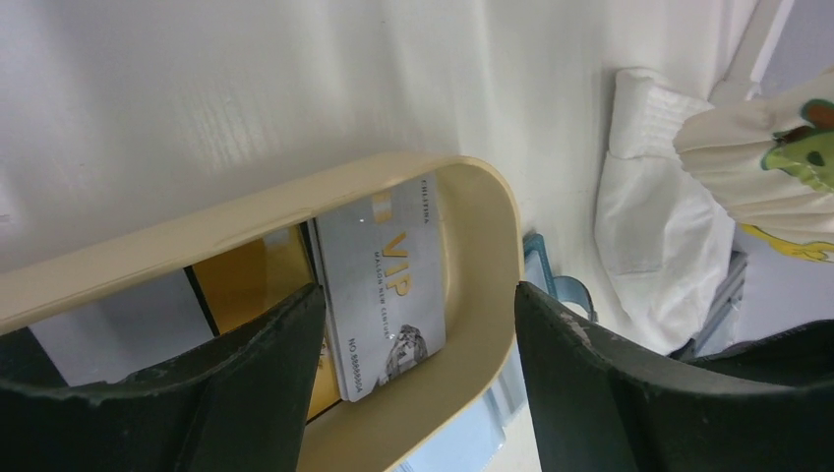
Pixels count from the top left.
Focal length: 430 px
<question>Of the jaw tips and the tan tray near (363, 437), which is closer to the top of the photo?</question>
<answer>the jaw tips</answer>
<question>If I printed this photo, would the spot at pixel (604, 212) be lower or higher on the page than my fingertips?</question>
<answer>higher</answer>
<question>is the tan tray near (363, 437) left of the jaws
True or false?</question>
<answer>true</answer>
